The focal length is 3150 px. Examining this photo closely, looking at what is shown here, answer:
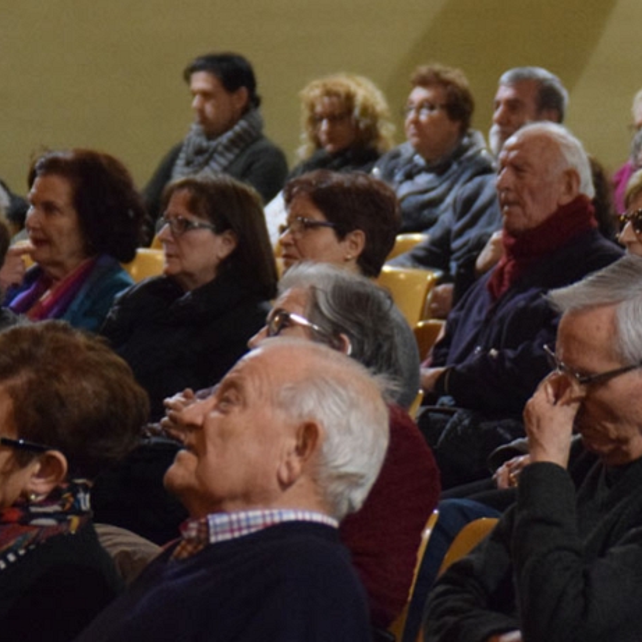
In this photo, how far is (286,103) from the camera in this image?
1450 cm

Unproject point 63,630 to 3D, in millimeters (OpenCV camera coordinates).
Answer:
(-331, 397, 4045)

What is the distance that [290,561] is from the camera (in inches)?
135

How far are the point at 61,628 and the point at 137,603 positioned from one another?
17.0 inches

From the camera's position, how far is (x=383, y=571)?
5007 mm

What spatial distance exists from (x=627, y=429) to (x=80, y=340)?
2.60 feet

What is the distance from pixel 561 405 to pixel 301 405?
88 centimetres

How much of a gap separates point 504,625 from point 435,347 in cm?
400

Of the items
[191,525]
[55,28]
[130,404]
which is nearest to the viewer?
[191,525]

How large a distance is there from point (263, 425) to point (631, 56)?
34.5ft

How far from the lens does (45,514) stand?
4.26 metres

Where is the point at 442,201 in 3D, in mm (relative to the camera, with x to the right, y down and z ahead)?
(420, -415, 10904)

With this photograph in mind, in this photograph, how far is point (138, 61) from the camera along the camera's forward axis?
14493mm

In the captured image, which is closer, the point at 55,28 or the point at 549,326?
the point at 549,326

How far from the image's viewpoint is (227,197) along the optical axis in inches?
309

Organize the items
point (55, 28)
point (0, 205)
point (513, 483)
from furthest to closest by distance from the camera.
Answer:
point (55, 28) → point (0, 205) → point (513, 483)

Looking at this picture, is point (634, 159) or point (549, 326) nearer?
point (549, 326)

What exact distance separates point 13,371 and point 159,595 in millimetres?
879

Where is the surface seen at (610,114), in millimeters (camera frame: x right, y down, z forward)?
(1302, -926, 14133)

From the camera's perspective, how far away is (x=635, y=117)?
12.3 metres

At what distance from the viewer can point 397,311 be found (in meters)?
5.94

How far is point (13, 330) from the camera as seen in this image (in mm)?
4531

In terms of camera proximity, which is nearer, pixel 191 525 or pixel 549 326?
pixel 191 525
